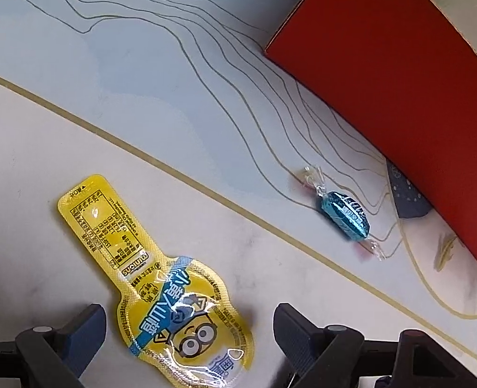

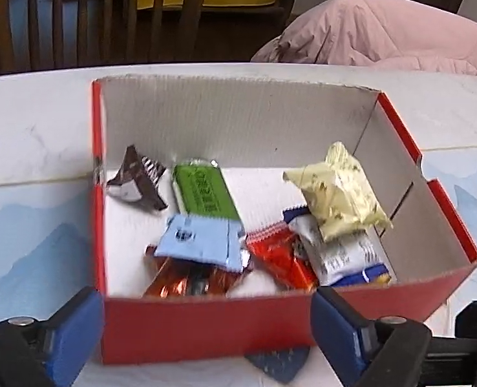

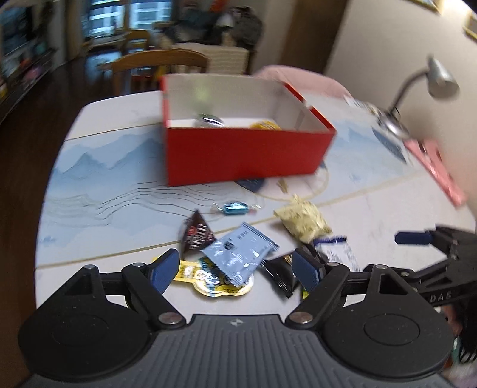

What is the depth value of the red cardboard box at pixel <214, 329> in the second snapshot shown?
Depth: 31.1 centimetres.

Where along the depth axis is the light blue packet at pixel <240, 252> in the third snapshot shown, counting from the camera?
26.1 centimetres or so.

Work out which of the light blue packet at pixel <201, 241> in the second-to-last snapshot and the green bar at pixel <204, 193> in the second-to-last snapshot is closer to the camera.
Looks like the light blue packet.

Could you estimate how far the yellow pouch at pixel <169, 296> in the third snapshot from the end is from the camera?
It's about 15.4 centimetres away.

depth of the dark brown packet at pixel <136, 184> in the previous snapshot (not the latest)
42.7 centimetres from the camera.

